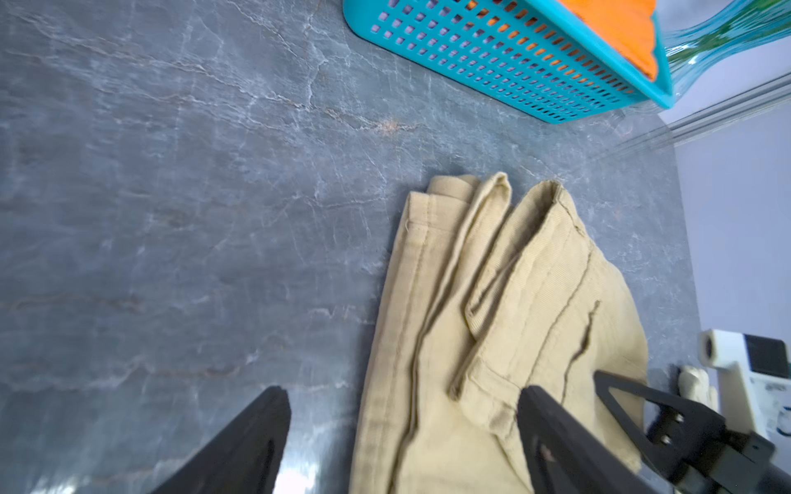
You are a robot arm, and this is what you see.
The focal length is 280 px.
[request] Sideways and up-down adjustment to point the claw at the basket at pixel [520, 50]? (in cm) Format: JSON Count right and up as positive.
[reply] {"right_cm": 10, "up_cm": 12}
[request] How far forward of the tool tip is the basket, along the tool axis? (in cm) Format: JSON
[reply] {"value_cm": 20}
